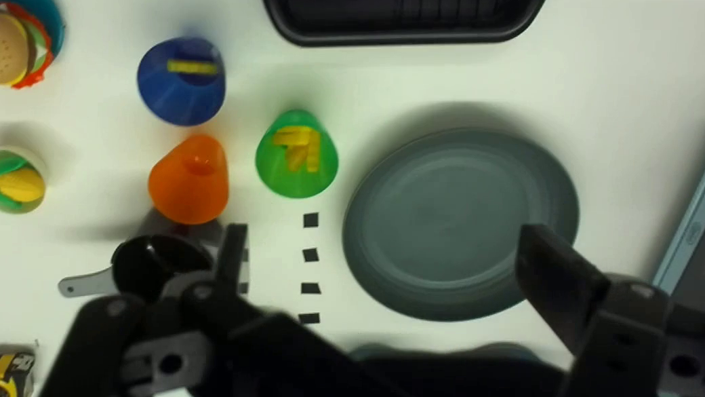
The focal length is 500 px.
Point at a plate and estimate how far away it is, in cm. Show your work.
Location: (451, 230)
Edges: (385, 305), (527, 142)
Span in the image = √((527 − 385)² + (305 − 142)²) = 216 px
Physical span ≈ 24.2 cm
Distance = focal length × physical span ÷ span in the image = 500 × 24.2 ÷ 216 = 56.0 cm
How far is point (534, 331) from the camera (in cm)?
64.7
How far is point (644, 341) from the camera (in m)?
0.09
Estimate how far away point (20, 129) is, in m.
0.54
